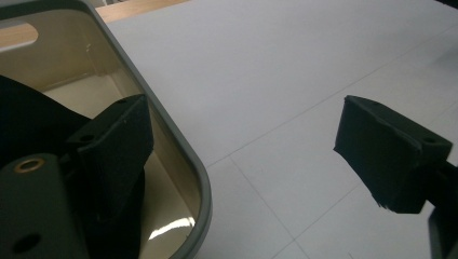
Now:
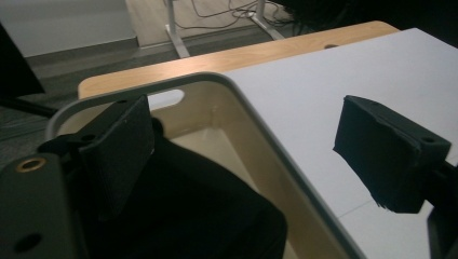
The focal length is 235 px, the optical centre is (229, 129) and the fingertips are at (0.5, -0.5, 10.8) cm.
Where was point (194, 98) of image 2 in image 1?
[58, 35]
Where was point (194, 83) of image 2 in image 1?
[45, 12]
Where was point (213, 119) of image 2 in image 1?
[92, 62]
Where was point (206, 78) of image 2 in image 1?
[62, 5]
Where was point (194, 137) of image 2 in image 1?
[75, 88]
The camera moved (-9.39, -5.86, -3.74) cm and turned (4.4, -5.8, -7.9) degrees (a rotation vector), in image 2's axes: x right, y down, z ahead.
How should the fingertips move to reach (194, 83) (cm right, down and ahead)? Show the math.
Same point in image 1: (45, 12)
Lens distortion: small
With the camera's turn undone = (45, 12) rotated by (-4.4, 5.8, 7.9) degrees = (101, 20)
Disparity in x = 101 - 194 = -93 px
Pixels from centre = 101 - 229 = -128 px
Depth = (focal length * move right - pixels from centre * move ahead) / disparity = (235 * (-9.39) - (-128) * (-3.74)) / (-93) = (-2206.65 - 478.72) / (-93) = -2685.37 / (-93) = 28.9 cm
Right of the camera = (x - centre x) * depth / focal length = (194 - 229) * 28.9 / 235 = -4.3 cm
Down from the camera = (y - centre y) * depth / focal length = (83 - 129) * 28.9 / 235 = -5.7 cm
Offset = (right, down, depth) - fingertips = (-4.3, -5.7, 28.9) - (0.5, -0.5, 10.8) = (-4.8, -5.2, 18.1) cm
Between the fingers? no
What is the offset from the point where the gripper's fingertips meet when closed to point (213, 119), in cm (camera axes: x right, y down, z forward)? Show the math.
Same point in image 1: (92, 62)
Lens distortion: small
With the camera's turn undone = (92, 62) rotated by (-4.4, 5.8, 7.9) degrees = (133, 69)
Disparity in x = 133 - 213 = -80 px
Pixels from centre = 133 - 229 = -96 px
Depth = (focal length * move right - pixels from centre * move ahead) / disparity = (235 * (-9.39) - (-96) * (-3.74)) / (-80) = (-2206.65 - 359.04) / (-80) = -2565.69 / (-80) = 32.1 cm
Right of the camera = (x - centre x) * depth / focal length = (213 - 229) * 32.1 / 235 = -2.2 cm
Down from the camera = (y - centre y) * depth / focal length = (119 - 129) * 32.1 / 235 = -1.4 cm
Offset = (right, down, depth) - fingertips = (-2.2, -1.4, 32.1) - (0.5, -0.5, 10.8) = (-2.7, -0.9, 21.3) cm
Between the fingers? no
